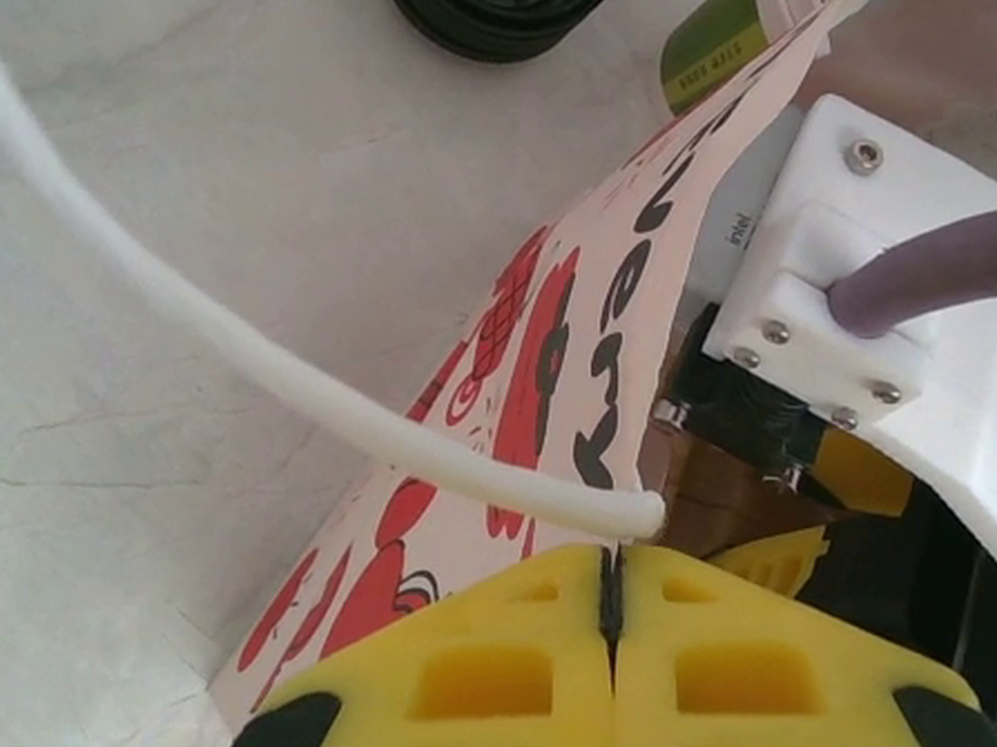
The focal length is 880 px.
### After a horizontal flip of this photo, the green cups would be on which side of the gripper: right or left?
left

### To get the green cups out of the picture by the longest sideways route, do I slide it right or left?
left

